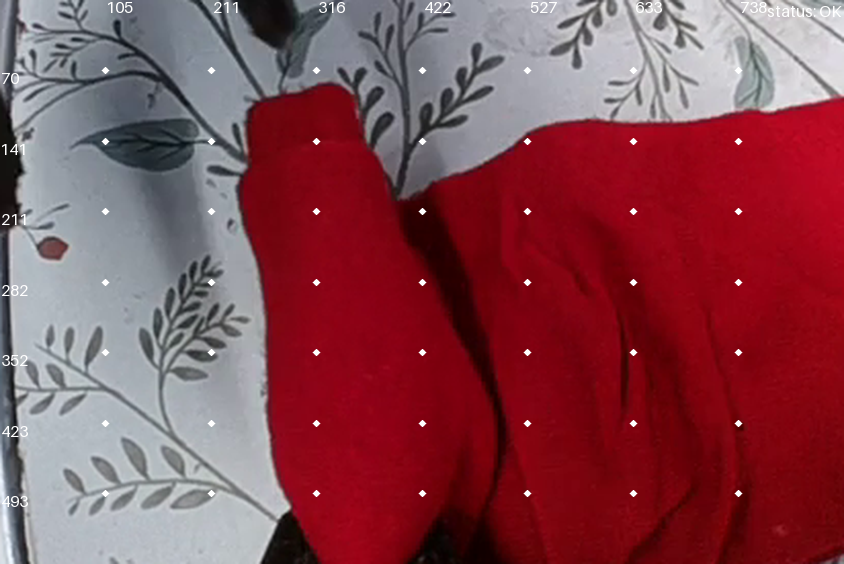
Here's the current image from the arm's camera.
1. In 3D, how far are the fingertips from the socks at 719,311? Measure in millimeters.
67 mm.
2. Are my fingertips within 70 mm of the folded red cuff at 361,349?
Yes.
